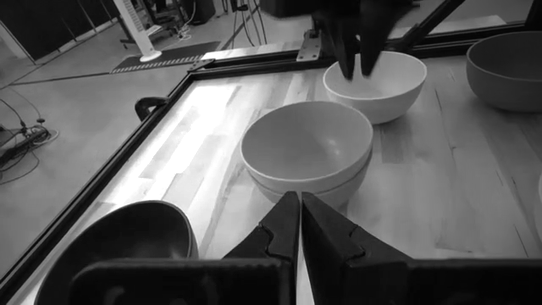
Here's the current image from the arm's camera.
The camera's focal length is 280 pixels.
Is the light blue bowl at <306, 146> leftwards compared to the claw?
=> No.
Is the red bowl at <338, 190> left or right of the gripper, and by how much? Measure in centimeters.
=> Right 5.5 cm.
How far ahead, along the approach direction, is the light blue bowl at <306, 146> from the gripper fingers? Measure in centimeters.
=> 26.5 cm.
